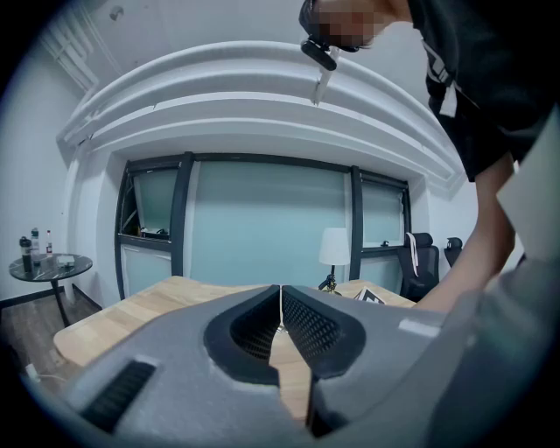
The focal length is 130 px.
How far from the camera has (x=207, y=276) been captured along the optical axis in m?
1.099

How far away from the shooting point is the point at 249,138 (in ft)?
3.035

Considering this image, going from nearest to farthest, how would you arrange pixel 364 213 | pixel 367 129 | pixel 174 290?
pixel 174 290 → pixel 367 129 → pixel 364 213

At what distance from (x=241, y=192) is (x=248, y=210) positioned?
0.190 meters

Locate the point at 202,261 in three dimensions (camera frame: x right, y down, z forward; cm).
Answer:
(-72.5, 36.5, 110.2)

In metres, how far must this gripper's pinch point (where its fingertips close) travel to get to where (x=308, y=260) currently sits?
1.180

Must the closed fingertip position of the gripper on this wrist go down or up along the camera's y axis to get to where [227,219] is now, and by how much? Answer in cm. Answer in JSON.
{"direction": "up", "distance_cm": 8.0}

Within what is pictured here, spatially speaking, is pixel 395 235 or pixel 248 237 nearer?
pixel 248 237

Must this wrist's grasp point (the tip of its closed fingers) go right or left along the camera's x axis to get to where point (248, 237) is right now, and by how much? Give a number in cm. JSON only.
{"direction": "left", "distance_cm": 30.0}

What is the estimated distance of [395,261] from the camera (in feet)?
4.361

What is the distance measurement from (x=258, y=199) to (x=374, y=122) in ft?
4.232

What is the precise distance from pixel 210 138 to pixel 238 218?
71.8cm

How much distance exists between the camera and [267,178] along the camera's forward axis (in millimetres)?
1221

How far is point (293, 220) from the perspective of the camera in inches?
48.22

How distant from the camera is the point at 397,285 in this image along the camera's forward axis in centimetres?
132.4

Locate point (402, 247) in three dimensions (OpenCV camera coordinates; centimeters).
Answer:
(137.5, 28.3, 116.0)

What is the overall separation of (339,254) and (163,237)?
5.594 feet

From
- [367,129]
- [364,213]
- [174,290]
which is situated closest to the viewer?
[174,290]

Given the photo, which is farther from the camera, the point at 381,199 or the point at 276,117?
the point at 381,199

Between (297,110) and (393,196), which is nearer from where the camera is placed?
(297,110)

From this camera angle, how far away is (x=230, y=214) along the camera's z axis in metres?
1.159

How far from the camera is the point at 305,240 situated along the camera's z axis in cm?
122.7

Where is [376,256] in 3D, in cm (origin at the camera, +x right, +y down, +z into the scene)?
(106.9, 38.7, 125.8)

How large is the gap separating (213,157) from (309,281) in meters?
1.523

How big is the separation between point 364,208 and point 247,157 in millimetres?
1331

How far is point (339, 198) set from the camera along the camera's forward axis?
1298 mm

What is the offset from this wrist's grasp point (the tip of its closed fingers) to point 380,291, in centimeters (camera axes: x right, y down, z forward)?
(61.5, 38.4, 54.5)
